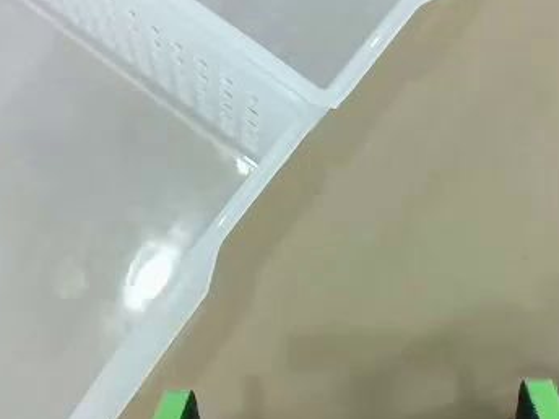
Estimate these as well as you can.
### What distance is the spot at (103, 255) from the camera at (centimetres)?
26.0

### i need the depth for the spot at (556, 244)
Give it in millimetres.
269

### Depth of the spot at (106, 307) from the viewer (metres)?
0.256

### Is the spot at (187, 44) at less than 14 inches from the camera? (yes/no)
Yes.

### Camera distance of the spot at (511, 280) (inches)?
10.4

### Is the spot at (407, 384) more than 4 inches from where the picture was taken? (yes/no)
Yes.

